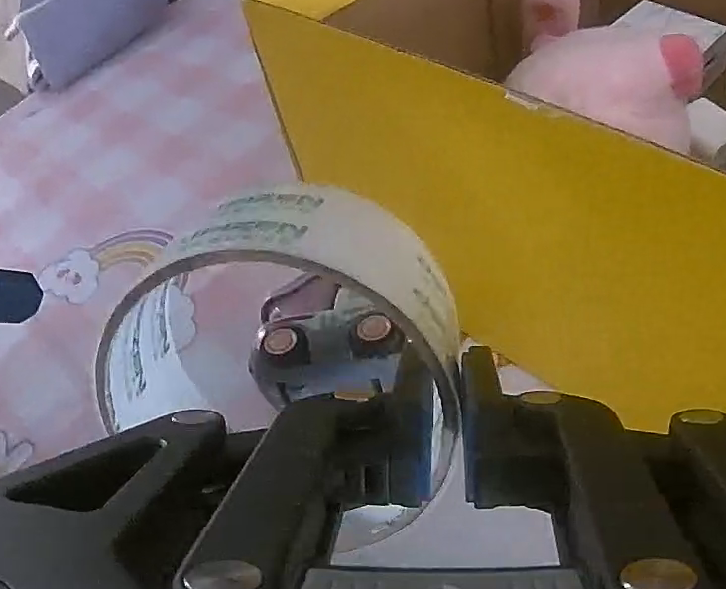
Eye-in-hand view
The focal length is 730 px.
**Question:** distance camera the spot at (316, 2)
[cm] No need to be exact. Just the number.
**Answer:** 24

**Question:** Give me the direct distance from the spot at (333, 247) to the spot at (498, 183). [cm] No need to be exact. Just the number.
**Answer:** 7

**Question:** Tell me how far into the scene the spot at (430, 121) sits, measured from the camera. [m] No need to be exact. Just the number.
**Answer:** 0.19

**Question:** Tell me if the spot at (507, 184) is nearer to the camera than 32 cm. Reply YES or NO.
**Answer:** YES

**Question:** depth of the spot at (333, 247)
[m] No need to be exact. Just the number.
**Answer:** 0.14

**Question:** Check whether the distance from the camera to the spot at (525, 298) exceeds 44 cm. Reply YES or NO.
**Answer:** NO

